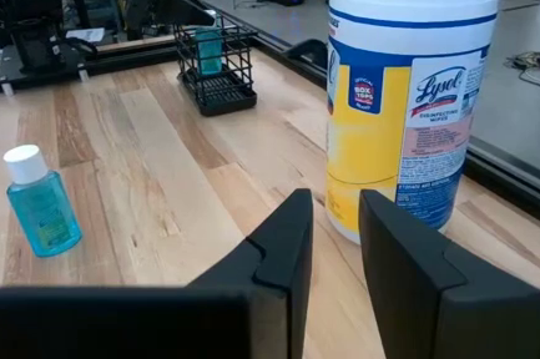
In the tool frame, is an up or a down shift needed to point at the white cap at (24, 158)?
down
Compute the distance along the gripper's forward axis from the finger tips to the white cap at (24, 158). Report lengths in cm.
16.1 cm
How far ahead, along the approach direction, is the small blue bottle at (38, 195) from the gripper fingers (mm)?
163 mm
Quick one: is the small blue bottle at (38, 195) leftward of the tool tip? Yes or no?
yes
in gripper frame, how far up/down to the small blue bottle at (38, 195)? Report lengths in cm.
8.9 cm down
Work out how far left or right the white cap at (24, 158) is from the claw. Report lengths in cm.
20.3 cm left
